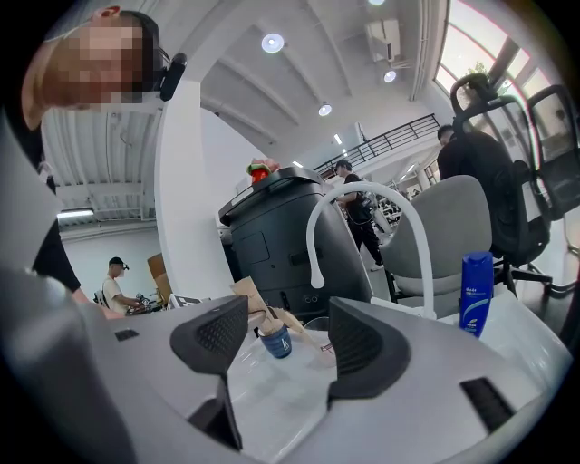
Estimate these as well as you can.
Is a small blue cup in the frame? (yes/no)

yes

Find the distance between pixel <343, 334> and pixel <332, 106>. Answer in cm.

Somewhere around 626.8 cm.

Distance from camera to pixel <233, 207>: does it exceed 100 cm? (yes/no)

no

